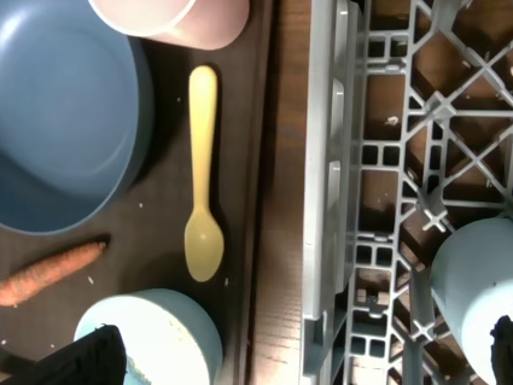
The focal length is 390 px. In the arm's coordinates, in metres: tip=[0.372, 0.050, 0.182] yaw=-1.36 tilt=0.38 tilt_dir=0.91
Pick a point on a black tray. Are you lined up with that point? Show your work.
Black tray: pixel (141, 263)
Going straight down, the gripper lands at: (366, 230)
Error right in the image: about -0.188 m
Error up in the image: about -0.041 m
Image right, in the arm's axes = (cos(yaw), sin(yaw)) = (cos(-1.36), sin(-1.36)) = (0.209, -0.978)
Image up, in the arm's axes = (-sin(yaw), cos(yaw)) = (0.978, 0.209)
Move = error right * image right + error up * image up = -0.188 * (0.209, -0.978) + (-0.041) * (0.978, 0.209) = (-0.079, 0.175) m
Goal = tip + move = (0.372, 0.050) + (-0.079, 0.175) = (0.293, 0.225) m
Length of the move = sqrt((-0.079)^2 + 0.175^2) = 0.192 m
Lined up (within 0.02 m)? 0.192 >= 0.02, so no
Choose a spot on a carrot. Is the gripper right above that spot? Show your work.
Carrot: pixel (31, 280)
Going straight down, the gripper lands at: (366, 230)
Error right in the image: about -0.283 m
Error up in the image: about -0.058 m
Image right, in the arm's axes = (cos(yaw), sin(yaw)) = (cos(-1.36), sin(-1.36)) = (0.209, -0.978)
Image up, in the arm's axes = (-sin(yaw), cos(yaw)) = (0.978, 0.209)
Move = error right * image right + error up * image up = -0.283 * (0.209, -0.978) + (-0.058) * (0.978, 0.209) = (-0.116, 0.265) m
Goal = tip + move = (0.372, 0.050) + (-0.116, 0.265) = (0.256, 0.315) m
Length of the move = sqrt((-0.116)^2 + 0.265^2) = 0.289 m
Lined up (within 0.02 m)? 0.289 >= 0.02, so no
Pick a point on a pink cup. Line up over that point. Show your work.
Pink cup: pixel (200, 23)
Going straight down, the gripper lands at: (366, 230)
Error right in the image: about -0.091 m
Error up in the image: about 0.123 m
Image right, in the arm's axes = (cos(yaw), sin(yaw)) = (cos(-1.36), sin(-1.36)) = (0.209, -0.978)
Image up, in the arm's axes = (-sin(yaw), cos(yaw)) = (0.978, 0.209)
Move = error right * image right + error up * image up = -0.091 * (0.209, -0.978) + 0.123 * (0.978, 0.209) = (0.101, 0.115) m
Goal = tip + move = (0.372, 0.050) + (0.101, 0.115) = (0.473, 0.165) m
Length of the move = sqrt(0.101^2 + 0.115^2) = 0.153 m
Lined up before the move (within 0.02 m)? 0.153 >= 0.02, so no
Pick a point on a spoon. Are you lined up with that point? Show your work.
Spoon: pixel (203, 238)
Going straight down, the gripper lands at: (366, 230)
Error right in the image: about -0.125 m
Error up in the image: about -0.014 m
Image right, in the arm's axes = (cos(yaw), sin(yaw)) = (cos(-1.36), sin(-1.36)) = (0.209, -0.978)
Image up, in the arm's axes = (-sin(yaw), cos(yaw)) = (0.978, 0.209)
Move = error right * image right + error up * image up = -0.125 * (0.209, -0.978) + (-0.014) * (0.978, 0.209) = (-0.040, 0.119) m
Goal = tip + move = (0.372, 0.050) + (-0.040, 0.119) = (0.332, 0.169) m
Length of the move = sqrt((-0.040)^2 + 0.119^2) = 0.126 m
Lined up (within 0.02 m)? 0.126 >= 0.02, so no
